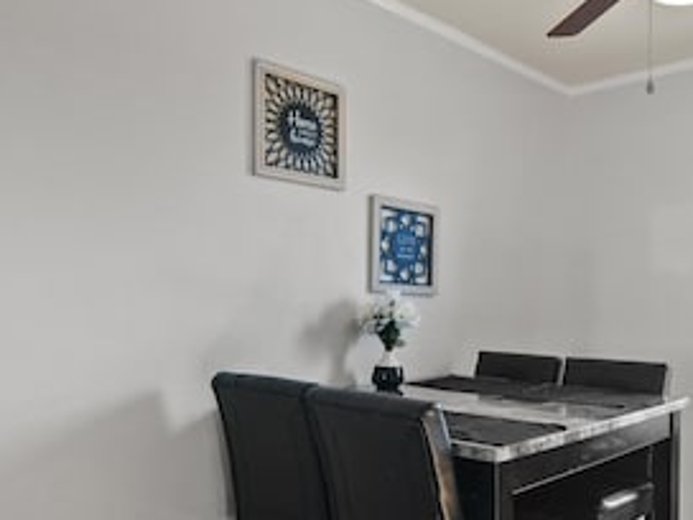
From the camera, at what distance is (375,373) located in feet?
8.54

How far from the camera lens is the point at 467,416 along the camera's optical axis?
199 cm

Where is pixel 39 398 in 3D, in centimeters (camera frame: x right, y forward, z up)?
(-81, 197, -38)

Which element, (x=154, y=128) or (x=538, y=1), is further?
(x=538, y=1)

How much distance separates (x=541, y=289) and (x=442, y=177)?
105cm

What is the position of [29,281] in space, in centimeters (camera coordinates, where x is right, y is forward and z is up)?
(-83, 198, -6)

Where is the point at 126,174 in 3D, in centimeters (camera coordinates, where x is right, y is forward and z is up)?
(-64, 217, 25)

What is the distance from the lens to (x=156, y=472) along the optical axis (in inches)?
84.5

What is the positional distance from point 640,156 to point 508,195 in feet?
2.61

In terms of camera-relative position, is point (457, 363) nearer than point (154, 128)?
No

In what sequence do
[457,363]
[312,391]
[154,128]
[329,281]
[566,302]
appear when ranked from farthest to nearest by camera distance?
1. [566,302]
2. [457,363]
3. [329,281]
4. [154,128]
5. [312,391]

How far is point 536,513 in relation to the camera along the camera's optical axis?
1938 mm

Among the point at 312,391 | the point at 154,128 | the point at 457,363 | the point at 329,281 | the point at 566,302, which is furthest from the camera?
the point at 566,302

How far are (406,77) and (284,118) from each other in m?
0.75

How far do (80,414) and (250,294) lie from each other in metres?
0.66

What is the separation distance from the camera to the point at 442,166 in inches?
125

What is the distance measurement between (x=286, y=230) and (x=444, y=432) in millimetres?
1219

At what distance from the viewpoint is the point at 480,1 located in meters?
2.87

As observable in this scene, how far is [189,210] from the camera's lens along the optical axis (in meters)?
2.30

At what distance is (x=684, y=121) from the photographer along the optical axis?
3358 millimetres

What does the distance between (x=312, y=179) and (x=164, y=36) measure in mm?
685

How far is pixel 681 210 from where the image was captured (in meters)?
3.33

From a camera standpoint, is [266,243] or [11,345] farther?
[266,243]
